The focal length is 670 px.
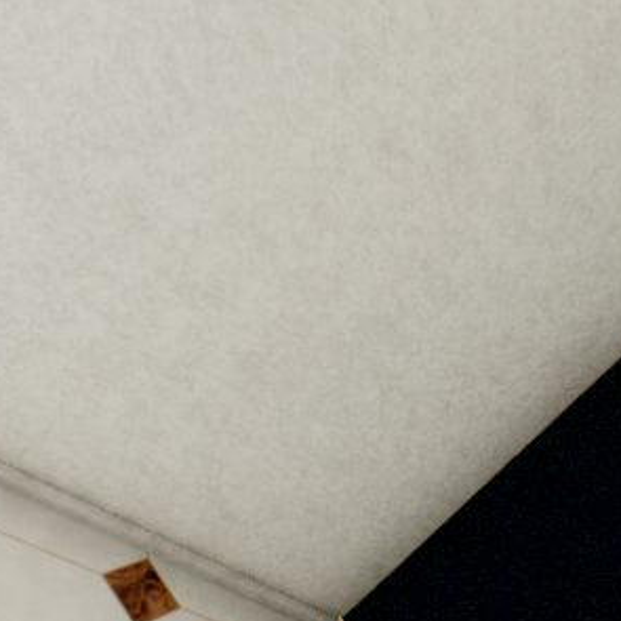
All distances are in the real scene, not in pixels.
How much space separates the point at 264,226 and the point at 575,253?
75 cm

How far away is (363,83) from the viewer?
140 centimetres

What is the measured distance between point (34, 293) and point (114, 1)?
2.01ft

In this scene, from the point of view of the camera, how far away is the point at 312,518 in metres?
1.86

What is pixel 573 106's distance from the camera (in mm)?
1446

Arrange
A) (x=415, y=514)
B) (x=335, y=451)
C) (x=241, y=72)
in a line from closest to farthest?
(x=241, y=72) < (x=335, y=451) < (x=415, y=514)

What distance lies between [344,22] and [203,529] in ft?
4.27

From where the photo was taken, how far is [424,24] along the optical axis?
136 centimetres

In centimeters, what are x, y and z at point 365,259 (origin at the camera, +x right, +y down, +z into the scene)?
(13, -11, 155)

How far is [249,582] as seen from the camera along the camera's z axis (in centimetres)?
191

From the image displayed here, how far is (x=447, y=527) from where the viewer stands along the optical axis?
1.89 metres

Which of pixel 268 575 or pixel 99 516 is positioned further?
pixel 268 575

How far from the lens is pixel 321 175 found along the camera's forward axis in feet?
4.81

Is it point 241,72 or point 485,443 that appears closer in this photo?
point 241,72

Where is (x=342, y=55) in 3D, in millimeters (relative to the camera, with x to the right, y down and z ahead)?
(71, -494, 1372)

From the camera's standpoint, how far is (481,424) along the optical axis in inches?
69.8

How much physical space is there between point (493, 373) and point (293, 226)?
0.65 meters

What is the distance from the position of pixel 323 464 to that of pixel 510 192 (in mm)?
840

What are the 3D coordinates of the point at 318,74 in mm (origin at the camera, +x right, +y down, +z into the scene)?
(26, -460, 1382)

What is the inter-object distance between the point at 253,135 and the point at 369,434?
0.80 meters

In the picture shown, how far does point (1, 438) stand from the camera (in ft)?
5.45

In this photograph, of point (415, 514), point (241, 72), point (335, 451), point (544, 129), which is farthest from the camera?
point (415, 514)

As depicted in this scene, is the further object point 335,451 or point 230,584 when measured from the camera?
point 230,584
